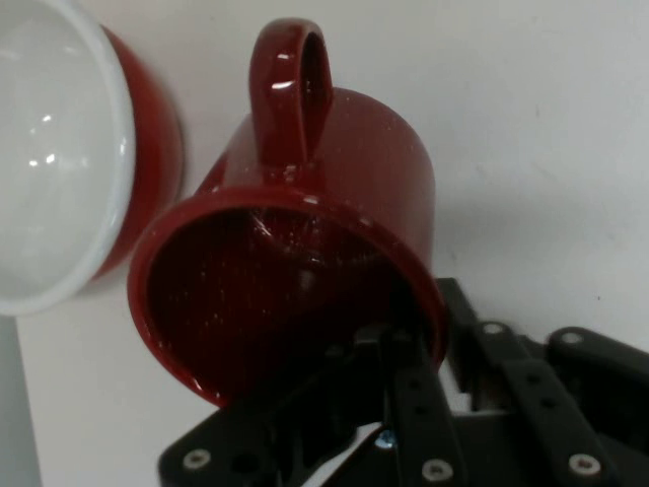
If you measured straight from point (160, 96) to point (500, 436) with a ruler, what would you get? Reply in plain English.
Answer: The vector from point (160, 96) to point (500, 436) has a length of 235 mm.
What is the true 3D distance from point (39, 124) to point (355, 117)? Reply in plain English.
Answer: The 3D distance between point (39, 124) and point (355, 117) comes to 213 mm.
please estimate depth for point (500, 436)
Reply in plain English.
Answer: Point (500, 436) appears at a camera distance of 110 mm.
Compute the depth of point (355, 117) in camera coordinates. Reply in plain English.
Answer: Point (355, 117) has a depth from the camera of 192 mm.
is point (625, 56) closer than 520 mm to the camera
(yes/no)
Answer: yes
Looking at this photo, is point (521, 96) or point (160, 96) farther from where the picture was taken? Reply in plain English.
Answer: Of point (521, 96) and point (160, 96), the camera is farther from point (160, 96).
